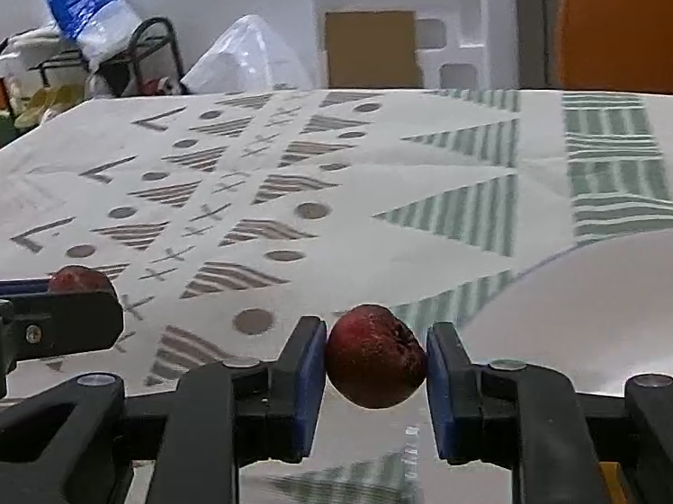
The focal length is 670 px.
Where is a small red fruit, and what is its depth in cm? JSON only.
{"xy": [373, 357], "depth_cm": 12.6}
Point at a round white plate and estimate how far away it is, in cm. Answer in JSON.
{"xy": [609, 312], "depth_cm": 24.0}
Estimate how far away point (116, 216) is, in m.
0.393
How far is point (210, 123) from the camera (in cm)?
50.6
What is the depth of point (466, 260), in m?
0.316
